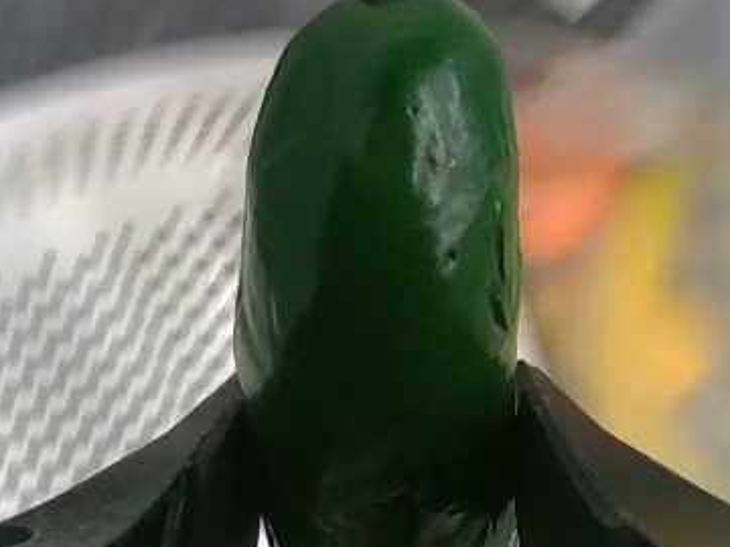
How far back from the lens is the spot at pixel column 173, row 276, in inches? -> 14.1in
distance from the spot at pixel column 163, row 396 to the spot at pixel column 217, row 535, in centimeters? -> 26.3cm
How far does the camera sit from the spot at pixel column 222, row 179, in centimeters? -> 34.5cm
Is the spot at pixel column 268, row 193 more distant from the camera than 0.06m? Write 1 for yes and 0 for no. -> 1
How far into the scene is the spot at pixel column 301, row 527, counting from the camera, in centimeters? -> 12.2cm
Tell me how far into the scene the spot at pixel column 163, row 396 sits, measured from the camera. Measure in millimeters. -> 352mm
